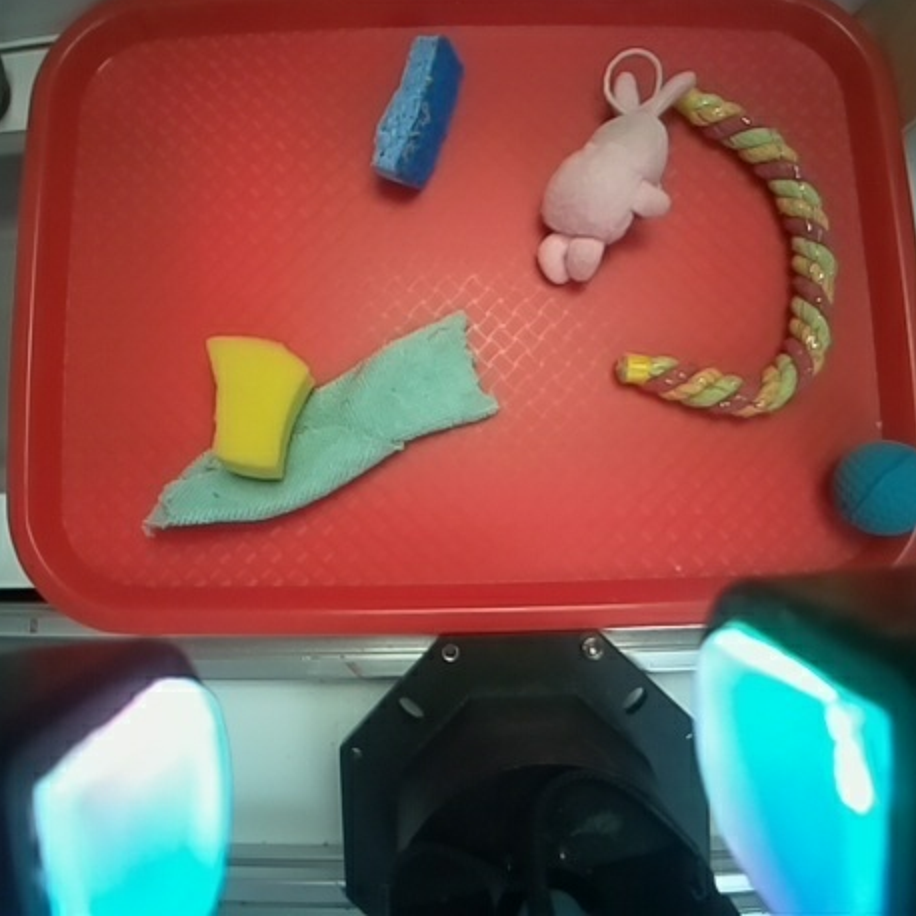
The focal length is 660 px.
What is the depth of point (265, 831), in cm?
27.8
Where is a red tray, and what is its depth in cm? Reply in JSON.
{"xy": [81, 559], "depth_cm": 28.1}
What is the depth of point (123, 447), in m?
0.286
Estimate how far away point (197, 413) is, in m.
0.289
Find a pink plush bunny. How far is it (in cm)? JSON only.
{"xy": [603, 177], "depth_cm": 26.4}
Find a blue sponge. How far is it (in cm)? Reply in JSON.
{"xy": [419, 113], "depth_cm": 28.1}
